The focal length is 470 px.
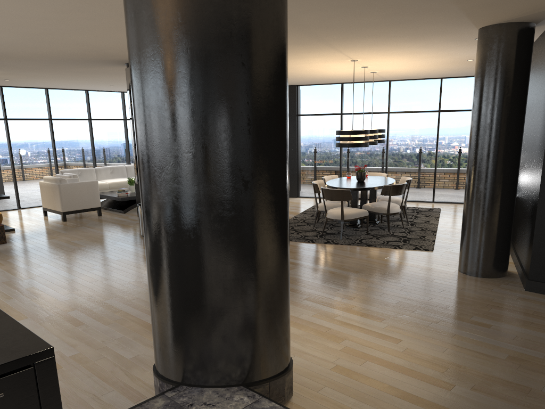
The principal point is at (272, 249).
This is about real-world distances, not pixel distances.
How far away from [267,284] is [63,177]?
32.3 ft

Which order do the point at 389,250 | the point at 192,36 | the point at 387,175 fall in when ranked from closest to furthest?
the point at 192,36, the point at 389,250, the point at 387,175

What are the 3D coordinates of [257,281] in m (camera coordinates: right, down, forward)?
(-0.09, 0.19, 2.73)

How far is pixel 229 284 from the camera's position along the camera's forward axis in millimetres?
2686

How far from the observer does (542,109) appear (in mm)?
4990

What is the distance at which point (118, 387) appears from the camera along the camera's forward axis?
3.27 meters

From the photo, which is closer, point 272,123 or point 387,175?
point 272,123

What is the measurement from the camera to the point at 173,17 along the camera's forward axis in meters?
2.34

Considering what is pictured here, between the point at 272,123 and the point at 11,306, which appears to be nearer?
the point at 272,123

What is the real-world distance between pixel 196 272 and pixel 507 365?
244cm

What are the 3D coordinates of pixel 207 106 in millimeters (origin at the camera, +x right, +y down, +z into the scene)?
(-338, -740, 2438)

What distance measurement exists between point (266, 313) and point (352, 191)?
18.5 ft

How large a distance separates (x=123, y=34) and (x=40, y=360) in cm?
457

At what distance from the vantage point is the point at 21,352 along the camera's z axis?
4.79ft

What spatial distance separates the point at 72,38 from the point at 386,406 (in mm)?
4993

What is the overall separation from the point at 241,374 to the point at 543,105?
431cm

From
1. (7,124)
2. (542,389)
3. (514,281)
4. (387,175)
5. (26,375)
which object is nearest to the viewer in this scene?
(26,375)

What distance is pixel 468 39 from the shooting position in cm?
569

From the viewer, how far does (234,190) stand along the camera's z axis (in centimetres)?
256

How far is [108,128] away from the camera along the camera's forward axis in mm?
12306

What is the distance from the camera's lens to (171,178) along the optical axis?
101 inches

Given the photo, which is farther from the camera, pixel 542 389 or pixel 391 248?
pixel 391 248

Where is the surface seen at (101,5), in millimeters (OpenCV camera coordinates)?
(-1408, -2010, 3865)
